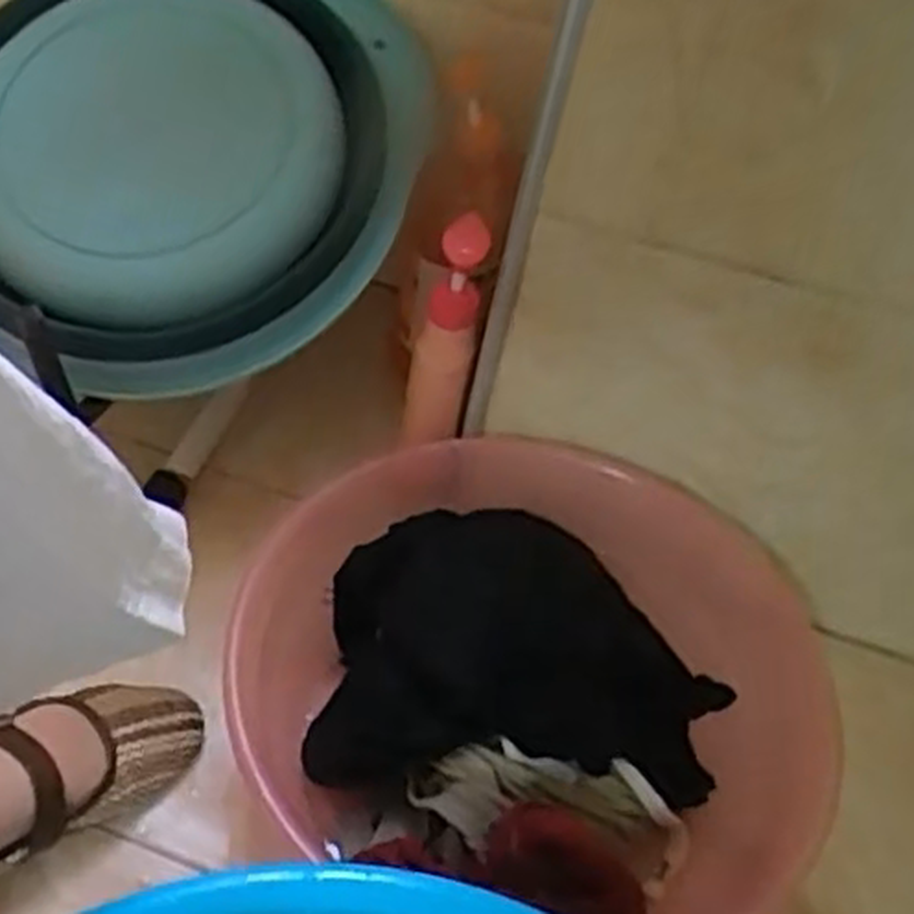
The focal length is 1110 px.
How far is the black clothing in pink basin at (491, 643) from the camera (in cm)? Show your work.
Edge pixels: (327, 700), (736, 698)
Actual size ≈ 27.1 cm
Size in pixels = sqrt((736 - 327)^2 + (700 - 698)^2) = 409 px
Distance = focal length * actual size / size in pixels = 1110 * 27.1 / 409 = 73.5 cm
